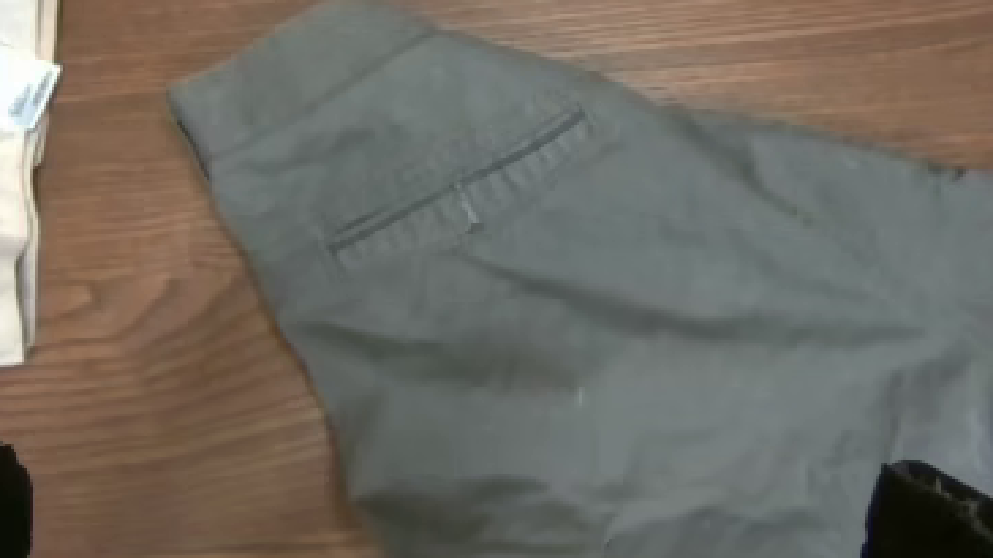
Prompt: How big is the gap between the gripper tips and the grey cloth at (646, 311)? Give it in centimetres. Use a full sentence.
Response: The Euclidean distance from the gripper fingertips to the grey cloth at (646, 311) is 34.2 cm.

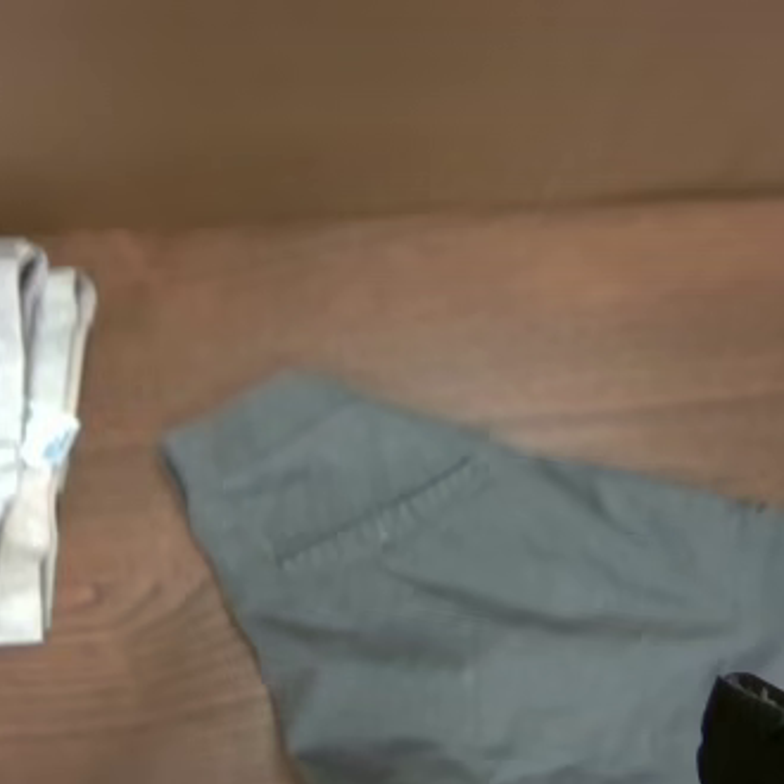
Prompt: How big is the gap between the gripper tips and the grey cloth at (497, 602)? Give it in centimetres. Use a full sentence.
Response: The Euclidean distance from the gripper fingertips to the grey cloth at (497, 602) is 39.8 cm.

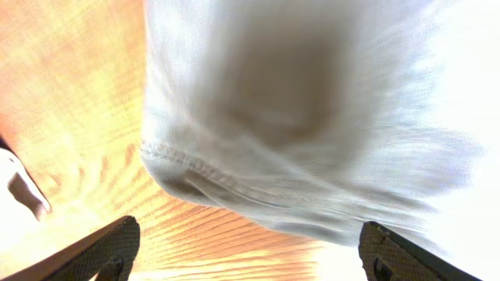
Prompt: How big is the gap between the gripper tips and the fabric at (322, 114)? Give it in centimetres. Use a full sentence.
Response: The Euclidean distance from the gripper fingertips to the fabric at (322, 114) is 9.0 cm.

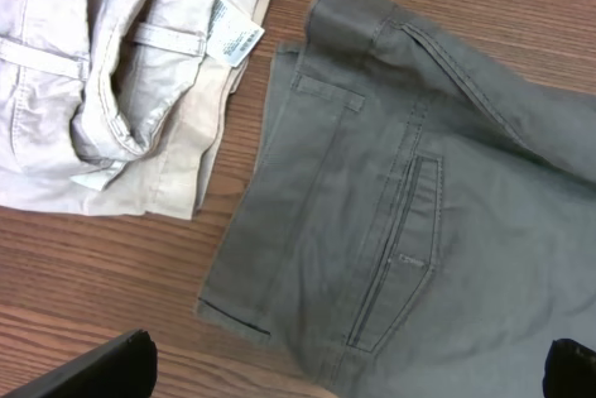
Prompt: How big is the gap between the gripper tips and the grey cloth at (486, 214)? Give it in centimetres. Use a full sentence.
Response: The Euclidean distance from the gripper fingertips to the grey cloth at (486, 214) is 20.8 cm.

